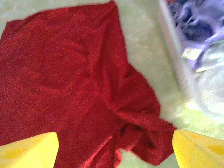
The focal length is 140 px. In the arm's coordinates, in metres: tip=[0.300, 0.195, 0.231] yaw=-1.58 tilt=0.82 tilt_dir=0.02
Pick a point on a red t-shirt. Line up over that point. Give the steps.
Red t-shirt: pixel (70, 77)
Spot straight below the gripper: (118, 138)
Error right in the picture ~ -0.116 m
Error up in the picture ~ 0.145 m
Picture right, in the arm's axes = (cos(yaw), sin(yaw)) = (cos(-1.58), sin(-1.58)) = (-0.009, -1.000)
Picture up, in the arm's axes = (-sin(yaw), cos(yaw)) = (1.000, -0.009)
Move = error right * picture right + error up * picture up = -0.116 * (-0.009, -1.000) + 0.145 * (1.000, -0.009) = (0.146, 0.115) m
New position = tip + move = (0.300, 0.195) + (0.146, 0.115) = (0.446, 0.310) m
Length of the move = sqrt(0.146**2 + 0.115**2) = 0.186 m
Lined up before moving (within 0.02 m)? 0.186 >= 0.02, so no
